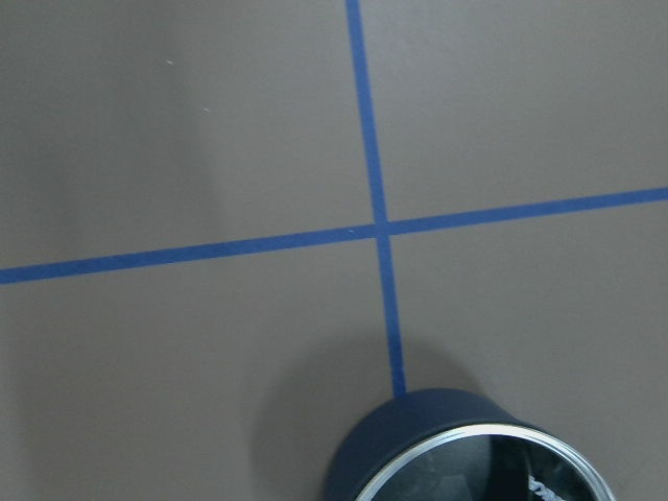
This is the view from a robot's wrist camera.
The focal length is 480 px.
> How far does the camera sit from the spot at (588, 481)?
281 millimetres.
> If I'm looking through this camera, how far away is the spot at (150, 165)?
331 millimetres.
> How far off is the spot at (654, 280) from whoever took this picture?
375 millimetres.
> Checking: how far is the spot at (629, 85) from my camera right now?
371 millimetres.
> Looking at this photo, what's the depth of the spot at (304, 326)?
345 millimetres.
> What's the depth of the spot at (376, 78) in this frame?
349 millimetres.
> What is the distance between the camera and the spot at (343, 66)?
345 millimetres.
